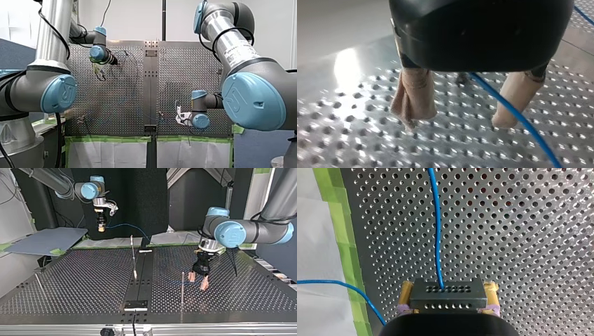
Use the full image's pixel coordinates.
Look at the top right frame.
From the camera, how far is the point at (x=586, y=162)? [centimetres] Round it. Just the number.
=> 21
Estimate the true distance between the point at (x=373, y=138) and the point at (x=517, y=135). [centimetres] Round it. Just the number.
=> 13
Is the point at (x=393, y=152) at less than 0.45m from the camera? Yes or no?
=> yes
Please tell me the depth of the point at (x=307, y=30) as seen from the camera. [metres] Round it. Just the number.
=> 0.31
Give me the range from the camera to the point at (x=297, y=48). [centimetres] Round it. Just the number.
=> 28
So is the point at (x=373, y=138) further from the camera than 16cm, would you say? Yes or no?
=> yes
